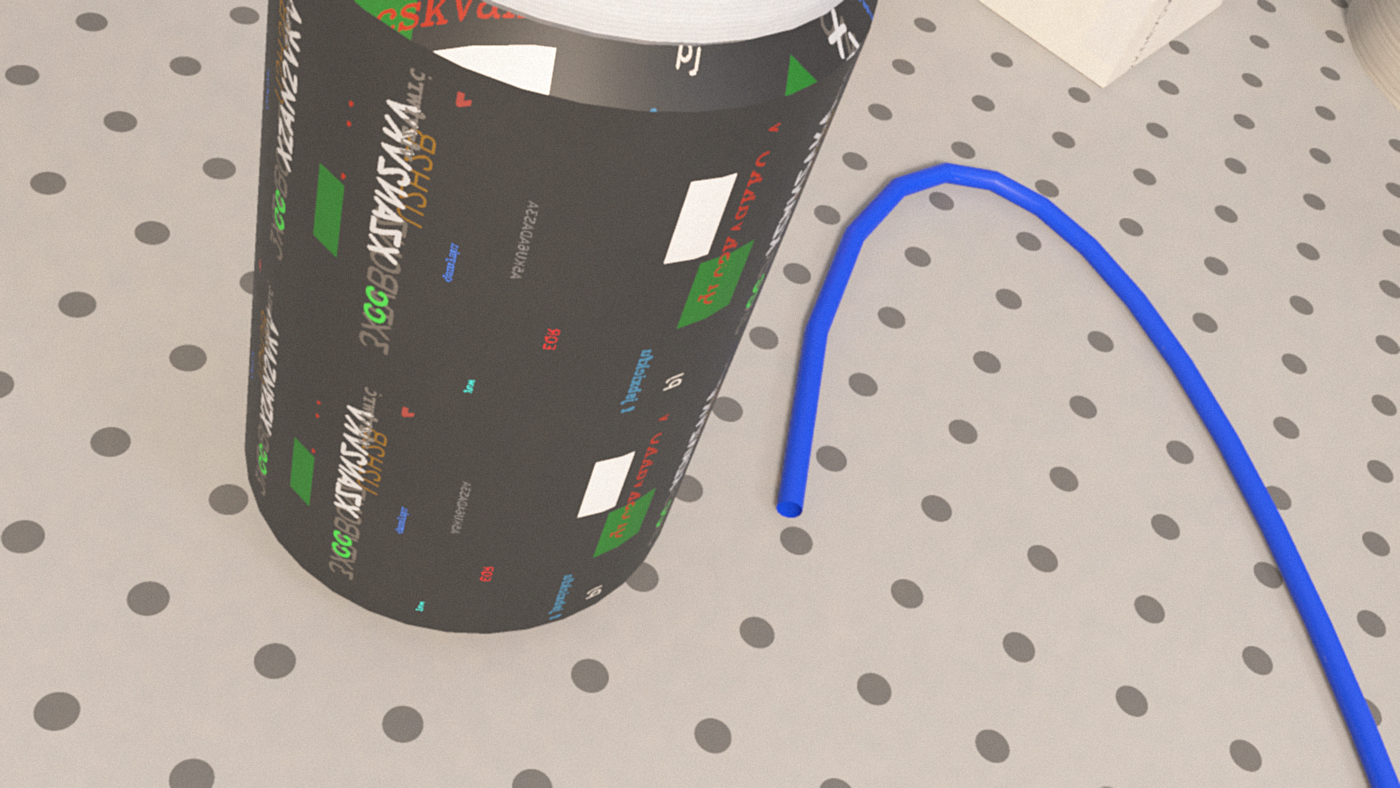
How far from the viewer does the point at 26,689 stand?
221 millimetres

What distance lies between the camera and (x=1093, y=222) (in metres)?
0.363

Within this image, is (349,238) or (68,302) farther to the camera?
(68,302)

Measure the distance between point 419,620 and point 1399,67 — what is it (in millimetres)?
342

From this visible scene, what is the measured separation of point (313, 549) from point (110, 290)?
7.5 centimetres

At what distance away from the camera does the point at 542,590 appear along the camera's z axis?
23.4 centimetres

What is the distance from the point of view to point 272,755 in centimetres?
22.5

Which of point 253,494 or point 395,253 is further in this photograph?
point 253,494

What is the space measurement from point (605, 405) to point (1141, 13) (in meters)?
0.243

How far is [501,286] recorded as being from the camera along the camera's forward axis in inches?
7.09

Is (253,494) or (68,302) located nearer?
(253,494)

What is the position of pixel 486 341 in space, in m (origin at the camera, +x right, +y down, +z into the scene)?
(-0.027, -0.007, 0.187)

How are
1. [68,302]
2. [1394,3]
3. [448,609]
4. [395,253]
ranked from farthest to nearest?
1. [1394,3]
2. [68,302]
3. [448,609]
4. [395,253]

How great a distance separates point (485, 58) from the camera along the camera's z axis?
0.158 m

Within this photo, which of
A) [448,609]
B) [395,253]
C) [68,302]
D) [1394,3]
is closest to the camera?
[395,253]

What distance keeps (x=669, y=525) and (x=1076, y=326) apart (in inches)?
4.64

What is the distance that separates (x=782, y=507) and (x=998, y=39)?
0.183m

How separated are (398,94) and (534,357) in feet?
0.131

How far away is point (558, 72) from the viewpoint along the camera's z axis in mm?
158

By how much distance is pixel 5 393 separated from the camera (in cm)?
25.3

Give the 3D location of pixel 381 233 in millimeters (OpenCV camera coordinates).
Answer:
(-38, -19, 180)

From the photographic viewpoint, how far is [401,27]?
0.521 ft

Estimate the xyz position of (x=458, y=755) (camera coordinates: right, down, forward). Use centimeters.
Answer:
(-3.7, 5.6, 23.2)
